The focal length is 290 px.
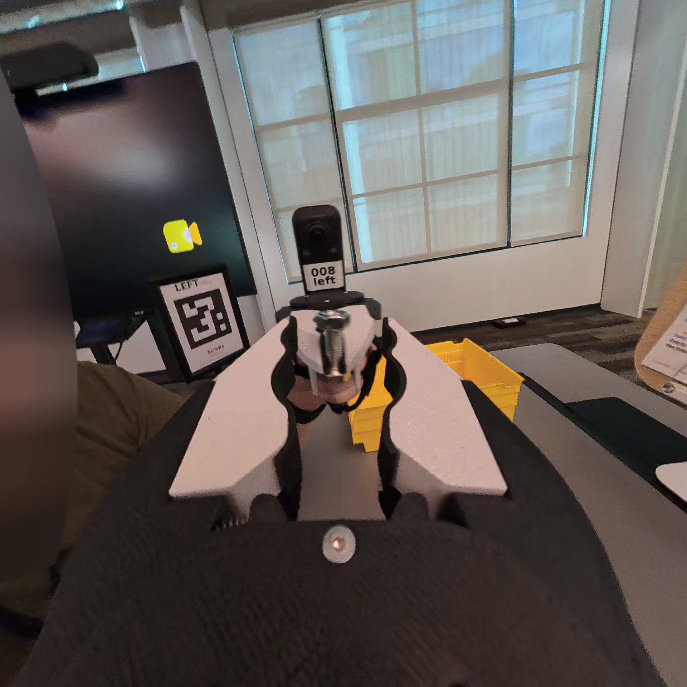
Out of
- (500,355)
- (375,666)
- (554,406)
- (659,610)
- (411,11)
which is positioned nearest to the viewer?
(375,666)

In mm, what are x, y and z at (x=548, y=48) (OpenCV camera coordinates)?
(1695, -2434, 2381)

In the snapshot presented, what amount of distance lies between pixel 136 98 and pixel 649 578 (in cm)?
194.7

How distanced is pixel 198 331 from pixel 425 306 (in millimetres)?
2519

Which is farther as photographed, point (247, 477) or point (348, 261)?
point (348, 261)

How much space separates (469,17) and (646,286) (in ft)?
8.855

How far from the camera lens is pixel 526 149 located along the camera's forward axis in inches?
103.12

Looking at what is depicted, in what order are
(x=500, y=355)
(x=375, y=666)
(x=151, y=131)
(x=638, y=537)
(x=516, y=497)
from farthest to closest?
(x=151, y=131)
(x=500, y=355)
(x=638, y=537)
(x=516, y=497)
(x=375, y=666)

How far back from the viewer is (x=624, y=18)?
2.265 m

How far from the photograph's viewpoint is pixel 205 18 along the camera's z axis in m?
2.247

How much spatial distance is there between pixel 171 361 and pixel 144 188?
2.913ft

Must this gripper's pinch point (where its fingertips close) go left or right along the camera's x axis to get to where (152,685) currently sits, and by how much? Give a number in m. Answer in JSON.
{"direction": "left", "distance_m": 0.023}

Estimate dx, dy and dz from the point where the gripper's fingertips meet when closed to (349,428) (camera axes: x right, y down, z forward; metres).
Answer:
(0.013, 0.189, 0.438)

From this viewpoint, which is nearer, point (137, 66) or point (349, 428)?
point (349, 428)

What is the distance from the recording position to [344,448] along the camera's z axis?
537 mm

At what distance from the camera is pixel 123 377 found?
0.405m

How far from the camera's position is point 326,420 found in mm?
631

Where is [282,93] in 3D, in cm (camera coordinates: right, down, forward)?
(-52.6, -215.4, 248.4)

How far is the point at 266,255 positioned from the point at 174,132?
159.6 cm

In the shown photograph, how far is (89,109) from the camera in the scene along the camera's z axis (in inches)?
47.94

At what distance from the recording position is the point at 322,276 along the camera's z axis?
0.296m

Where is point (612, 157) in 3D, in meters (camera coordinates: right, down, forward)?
(2.399, -1.657, 2.575)

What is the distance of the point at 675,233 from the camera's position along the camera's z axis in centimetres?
248.3

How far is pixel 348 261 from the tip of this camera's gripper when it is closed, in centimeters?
290.5

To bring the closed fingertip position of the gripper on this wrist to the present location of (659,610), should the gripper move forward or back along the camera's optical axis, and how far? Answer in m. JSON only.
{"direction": "forward", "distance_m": 0.112}

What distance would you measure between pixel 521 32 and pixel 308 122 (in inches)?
73.37

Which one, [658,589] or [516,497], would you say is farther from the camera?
[658,589]
